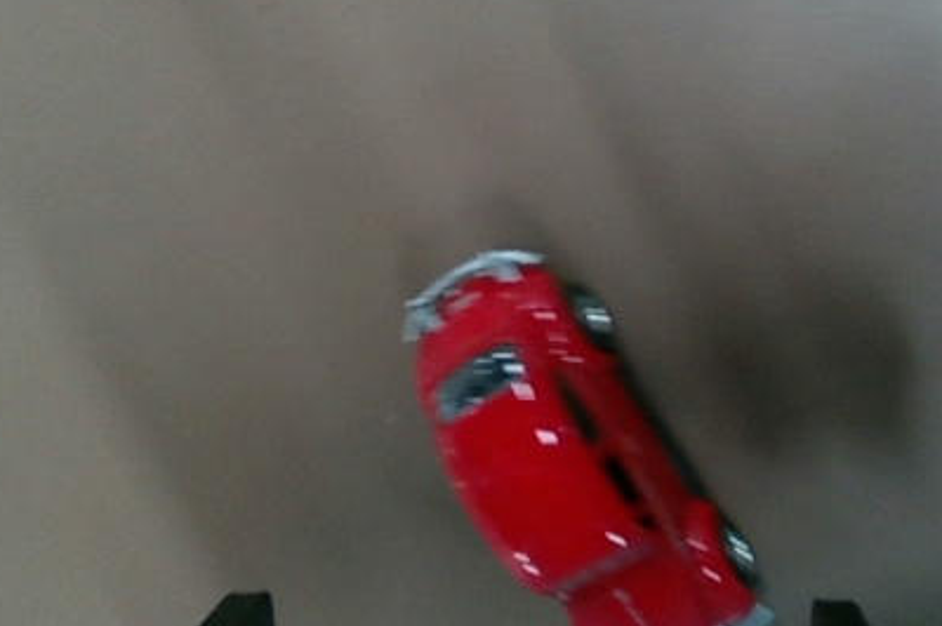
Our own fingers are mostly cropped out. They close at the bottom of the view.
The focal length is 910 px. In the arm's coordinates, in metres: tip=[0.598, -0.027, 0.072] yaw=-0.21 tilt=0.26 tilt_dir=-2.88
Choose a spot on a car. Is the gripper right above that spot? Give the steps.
Car: at (571, 476)
Spot straight below the gripper: (589, 543)
Error right in the image ≈ -0.004 m
Error up in the image ≈ 0.014 m
Image right, in the arm's axes = (cos(yaw), sin(yaw)) = (cos(-0.21), sin(-0.21)) = (0.978, -0.208)
Image up, in the arm's axes = (-sin(yaw), cos(yaw)) = (0.208, 0.978)
Move = error right × image right + error up × image up = -0.004 × (0.978, -0.208) + 0.014 × (0.208, 0.978) = (-0.001, 0.015) m
Goal = tip + move = (0.598, -0.027) + (-0.001, 0.015) = (0.597, -0.012) m
Distance to move = √((-0.001)² + 0.015²) = 0.015 m
Lined up (within 0.02 m)? 0.015 < 0.02, so yes
